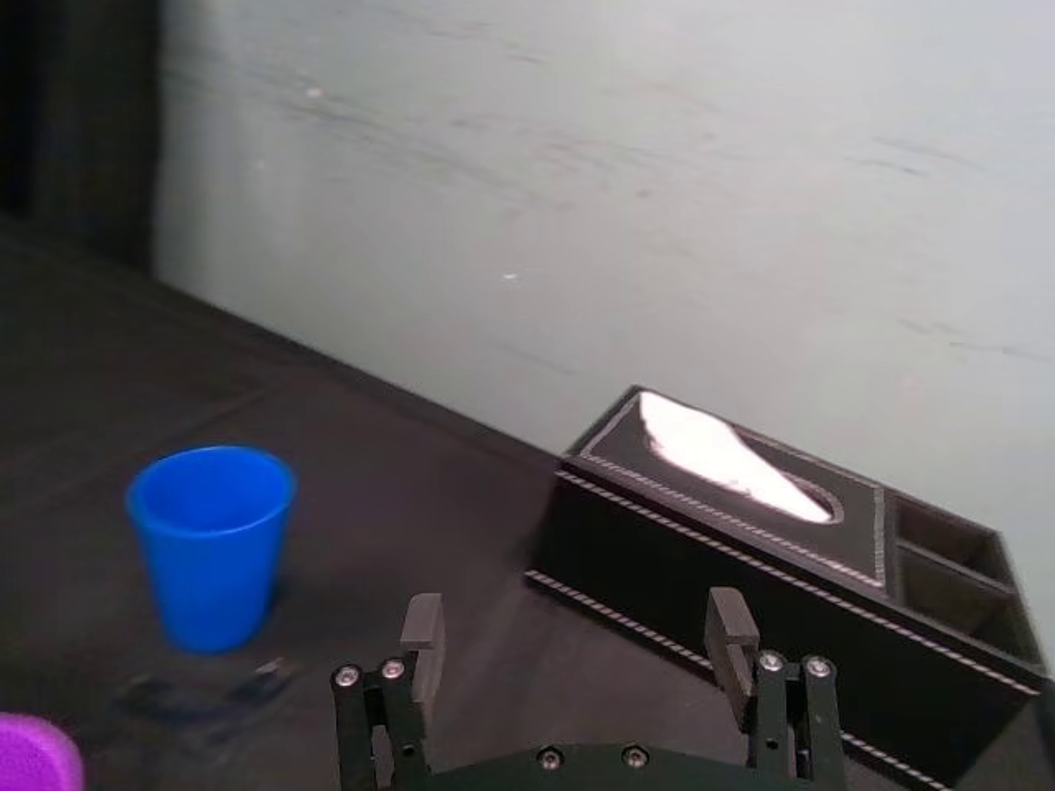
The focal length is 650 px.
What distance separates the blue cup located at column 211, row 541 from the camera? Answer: 10.3 inches
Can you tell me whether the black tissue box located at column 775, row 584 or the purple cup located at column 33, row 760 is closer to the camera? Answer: the purple cup
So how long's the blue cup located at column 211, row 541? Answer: 3.7 inches
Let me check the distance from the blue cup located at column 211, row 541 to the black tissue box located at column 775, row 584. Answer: 10.1 inches
